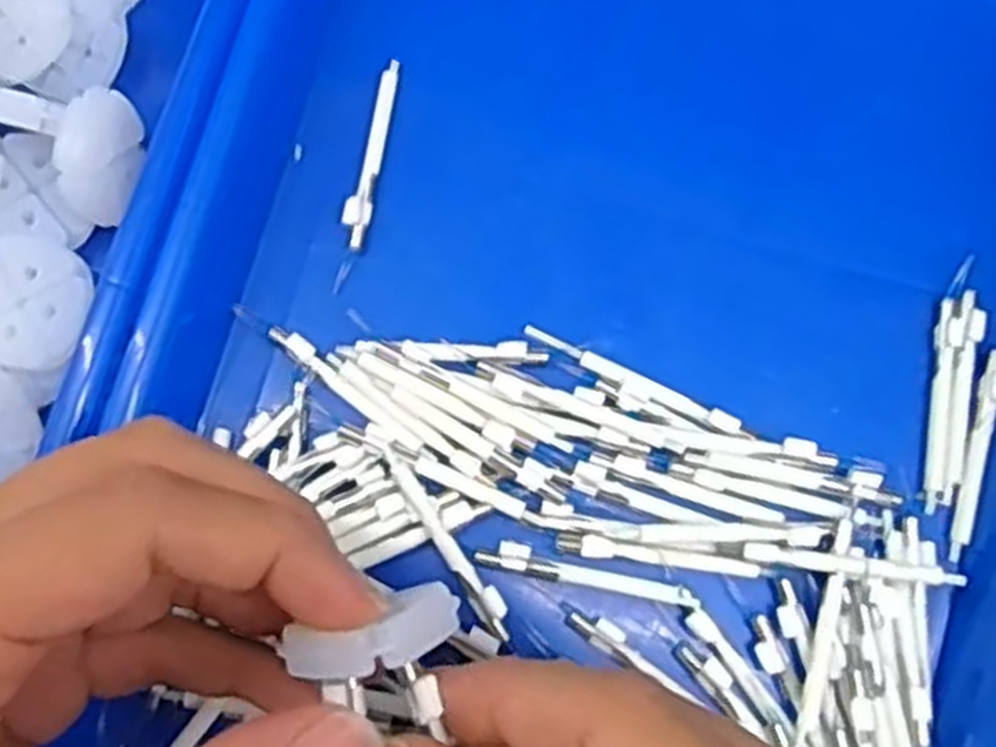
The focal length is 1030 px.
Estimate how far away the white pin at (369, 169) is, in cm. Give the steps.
Edge pixels: (392, 60), (350, 254)
Actual span ≈ 5.9 cm
Span in pixels = √((392 - 350)² + (254 - 60)²) = 198 px
Distance from the camera = focal length · actual span / span in pixels = 1030 · 5.9 / 198 = 30.7 cm
